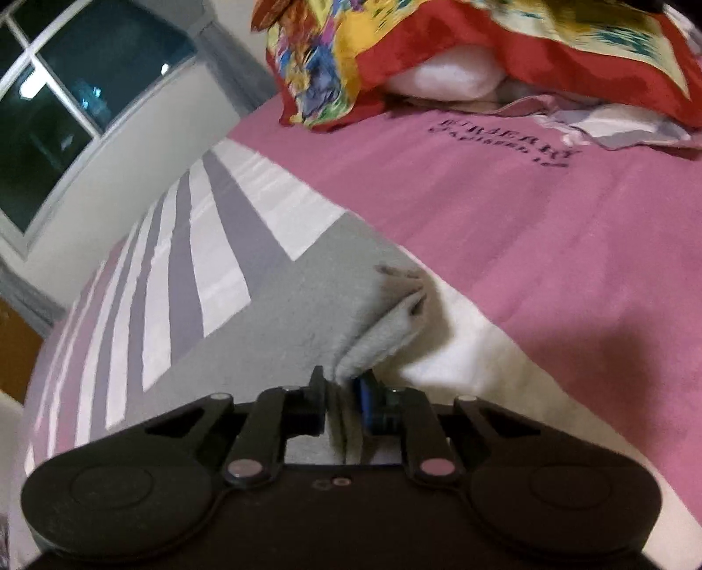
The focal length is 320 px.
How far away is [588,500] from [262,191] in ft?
1.476

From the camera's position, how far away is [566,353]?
12.4 cm

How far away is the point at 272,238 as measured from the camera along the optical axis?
32.3cm

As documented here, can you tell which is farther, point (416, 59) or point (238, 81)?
point (238, 81)

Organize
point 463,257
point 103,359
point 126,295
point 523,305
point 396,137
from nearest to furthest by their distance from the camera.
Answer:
1. point 523,305
2. point 463,257
3. point 396,137
4. point 103,359
5. point 126,295

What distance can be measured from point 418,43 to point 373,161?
0.139m

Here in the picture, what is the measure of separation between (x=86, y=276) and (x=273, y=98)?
156.4cm

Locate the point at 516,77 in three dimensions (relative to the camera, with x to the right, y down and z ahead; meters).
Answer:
(0.165, -0.210, 0.227)

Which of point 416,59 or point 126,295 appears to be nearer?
point 416,59

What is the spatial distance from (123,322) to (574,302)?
569mm

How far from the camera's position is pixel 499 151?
0.772 feet

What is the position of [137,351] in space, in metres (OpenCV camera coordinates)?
(-0.259, 0.068, 0.348)

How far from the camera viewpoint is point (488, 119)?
0.911ft

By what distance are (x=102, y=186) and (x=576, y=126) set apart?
2.055 m

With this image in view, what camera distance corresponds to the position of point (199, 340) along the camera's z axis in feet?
0.920

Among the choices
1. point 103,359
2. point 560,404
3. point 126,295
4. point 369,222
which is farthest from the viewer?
point 126,295

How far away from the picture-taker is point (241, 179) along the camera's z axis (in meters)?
0.506

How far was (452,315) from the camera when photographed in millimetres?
168

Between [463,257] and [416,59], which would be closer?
[463,257]

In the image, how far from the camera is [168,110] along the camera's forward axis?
1.408 m

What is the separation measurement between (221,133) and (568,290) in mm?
1924

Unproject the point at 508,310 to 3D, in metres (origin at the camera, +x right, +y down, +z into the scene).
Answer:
(0.084, 0.007, 0.153)

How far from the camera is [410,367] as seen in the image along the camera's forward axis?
6.08 inches
